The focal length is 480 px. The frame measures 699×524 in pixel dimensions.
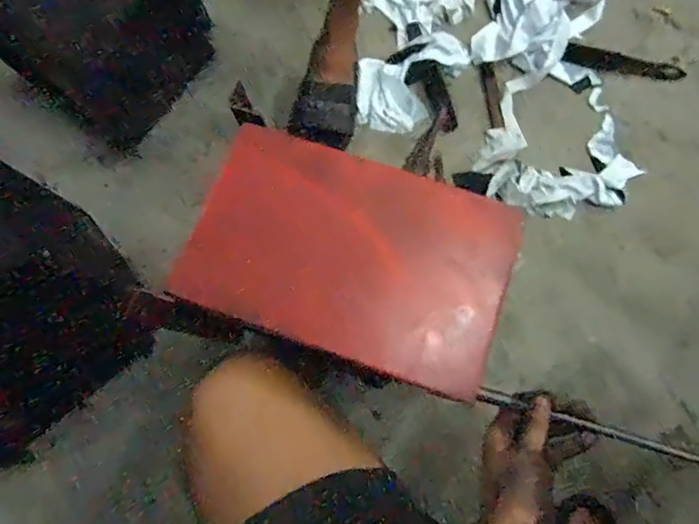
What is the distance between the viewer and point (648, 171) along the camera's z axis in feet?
2.90

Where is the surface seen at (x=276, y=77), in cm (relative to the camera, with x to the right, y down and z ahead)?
(-16.0, -40.3, 104.4)

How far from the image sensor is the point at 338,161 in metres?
0.48

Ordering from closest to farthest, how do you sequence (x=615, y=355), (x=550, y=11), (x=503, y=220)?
(x=503, y=220)
(x=615, y=355)
(x=550, y=11)

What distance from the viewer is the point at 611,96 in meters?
0.92

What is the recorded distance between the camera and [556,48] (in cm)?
90.8

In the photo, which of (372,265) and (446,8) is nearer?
(372,265)

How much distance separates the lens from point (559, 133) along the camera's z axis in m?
0.91

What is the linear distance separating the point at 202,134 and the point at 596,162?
2.577 feet

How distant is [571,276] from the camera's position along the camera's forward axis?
857mm

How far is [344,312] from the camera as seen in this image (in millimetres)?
463

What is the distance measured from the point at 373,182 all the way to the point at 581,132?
63.0 centimetres

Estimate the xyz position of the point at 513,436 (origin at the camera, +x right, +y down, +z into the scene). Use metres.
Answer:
(0.148, 0.158, 0.434)

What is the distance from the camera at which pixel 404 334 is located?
1.481 ft

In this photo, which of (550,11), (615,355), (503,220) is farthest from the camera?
(550,11)

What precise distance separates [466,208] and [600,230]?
0.53 metres

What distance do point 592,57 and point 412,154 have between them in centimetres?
41.2

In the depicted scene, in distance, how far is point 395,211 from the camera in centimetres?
46.6

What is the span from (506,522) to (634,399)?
0.54 metres

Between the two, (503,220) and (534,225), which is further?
(534,225)

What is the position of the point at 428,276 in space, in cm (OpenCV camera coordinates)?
(7.6, 1.4, 45.7)

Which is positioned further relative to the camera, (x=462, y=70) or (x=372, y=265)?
(x=462, y=70)

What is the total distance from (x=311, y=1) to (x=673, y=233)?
0.89 m
